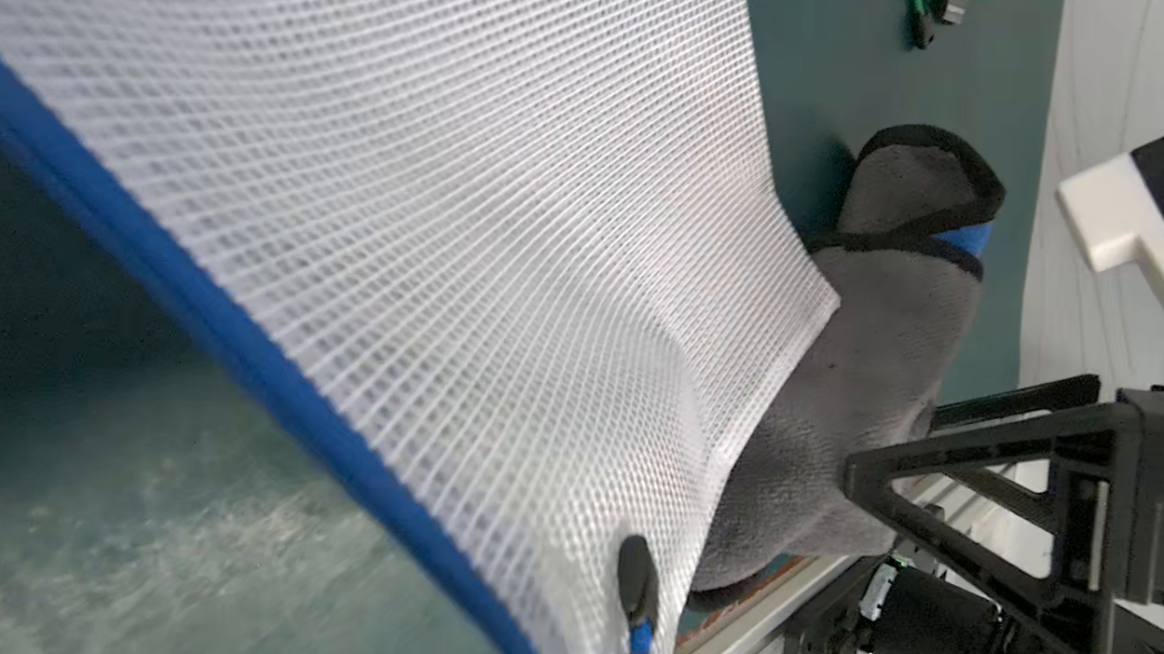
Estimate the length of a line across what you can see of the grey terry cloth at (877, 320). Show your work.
Real size ≈ 18.2 cm
Endpoints: (794, 553), (945, 132)
Apparent size = √((945 − 794)² + (553 − 132)²) = 447 px
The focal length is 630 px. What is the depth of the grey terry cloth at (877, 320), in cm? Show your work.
Depth = focal length × real size / apparent size = 630 × 18.2 / 447 = 25.7 cm
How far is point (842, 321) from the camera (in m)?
0.243
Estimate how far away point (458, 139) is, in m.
0.145
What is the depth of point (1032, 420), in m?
0.184
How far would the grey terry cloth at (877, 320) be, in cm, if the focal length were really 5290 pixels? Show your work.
Depth = focal length × real size / apparent size = 5290 × 18.2 / 447 = 215.4 cm
